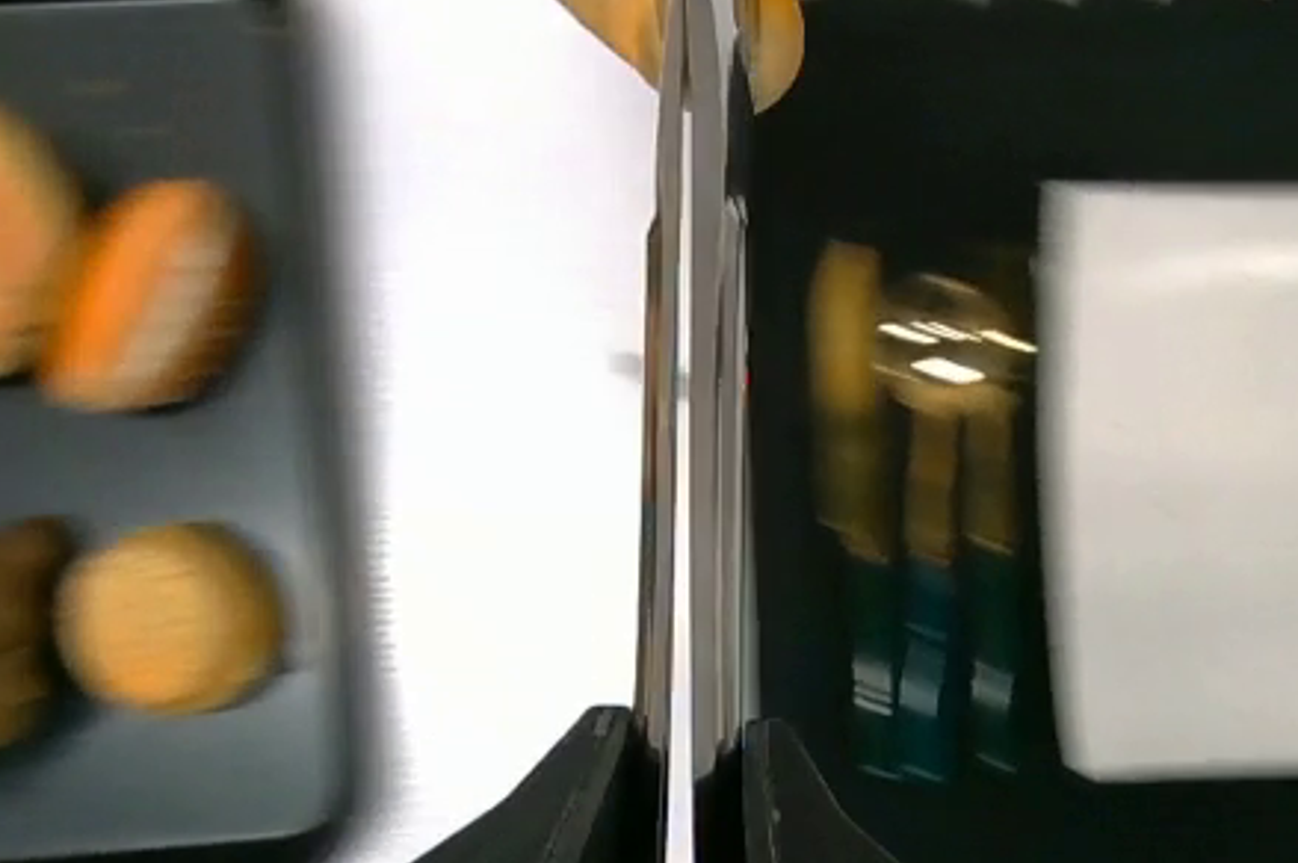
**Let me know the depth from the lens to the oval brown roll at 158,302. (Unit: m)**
Looks like 0.377 metres.

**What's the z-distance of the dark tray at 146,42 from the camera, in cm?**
41.6 centimetres or so.

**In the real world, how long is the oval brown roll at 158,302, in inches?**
About 3.3 inches, I think.

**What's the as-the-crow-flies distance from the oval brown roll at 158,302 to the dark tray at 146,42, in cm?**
That's roughly 11.5 centimetres.

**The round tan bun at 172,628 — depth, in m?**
I'd estimate 0.386 metres.

